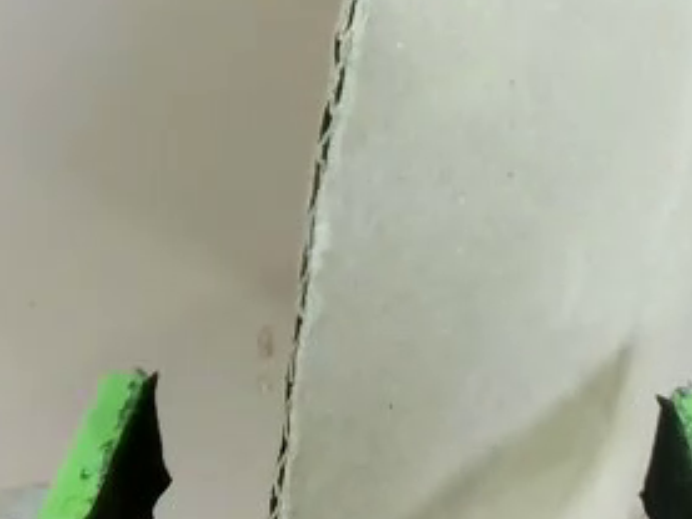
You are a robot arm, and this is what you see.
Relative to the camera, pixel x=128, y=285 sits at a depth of 26.8cm.
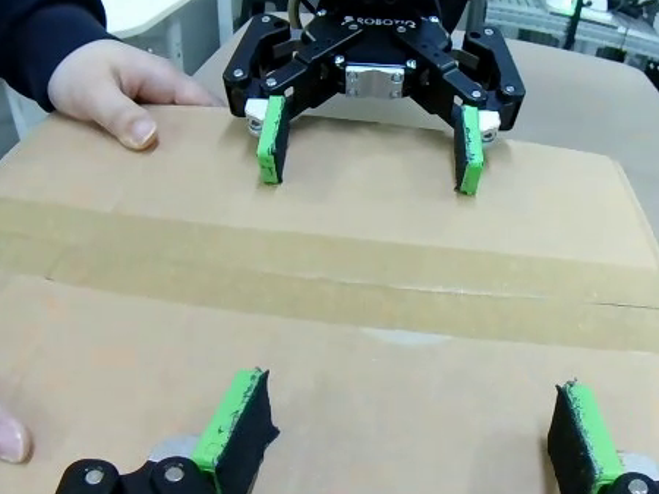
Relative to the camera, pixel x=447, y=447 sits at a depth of 13.8cm.
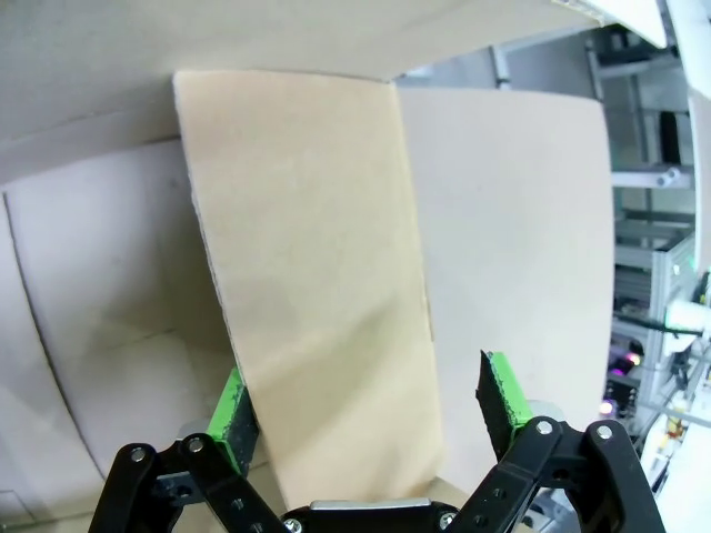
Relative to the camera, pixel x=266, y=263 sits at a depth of 14.3cm.
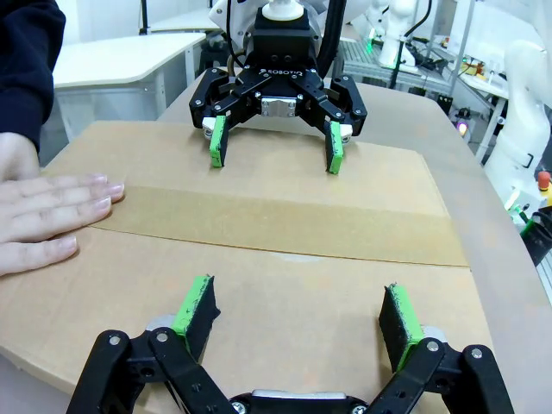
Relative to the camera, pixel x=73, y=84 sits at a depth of 71.6cm.
